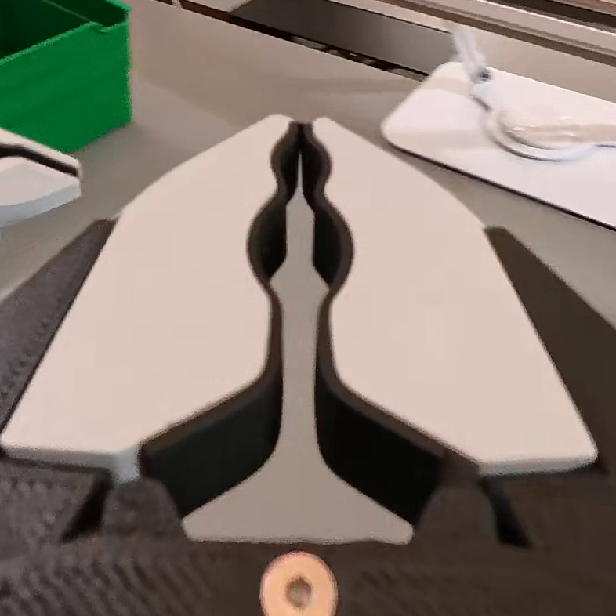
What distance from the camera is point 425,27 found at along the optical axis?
2.105 ft

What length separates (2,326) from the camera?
8.1 cm

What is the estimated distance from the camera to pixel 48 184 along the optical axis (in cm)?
20.8

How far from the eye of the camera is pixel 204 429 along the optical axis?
0.072 m

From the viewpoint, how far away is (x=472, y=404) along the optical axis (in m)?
0.075

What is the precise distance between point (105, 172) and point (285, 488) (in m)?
0.278

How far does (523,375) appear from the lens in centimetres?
7.8

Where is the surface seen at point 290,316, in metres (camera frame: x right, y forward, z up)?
(-0.011, 0.389, -0.002)

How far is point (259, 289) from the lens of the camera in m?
0.087

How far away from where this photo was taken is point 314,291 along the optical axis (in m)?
0.401

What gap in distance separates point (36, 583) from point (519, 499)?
0.144 feet

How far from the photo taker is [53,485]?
67 millimetres

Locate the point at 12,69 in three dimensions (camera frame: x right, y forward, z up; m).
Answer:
(-0.198, 0.395, 0.159)

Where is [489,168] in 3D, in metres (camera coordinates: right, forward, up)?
(0.140, 0.477, 0.109)
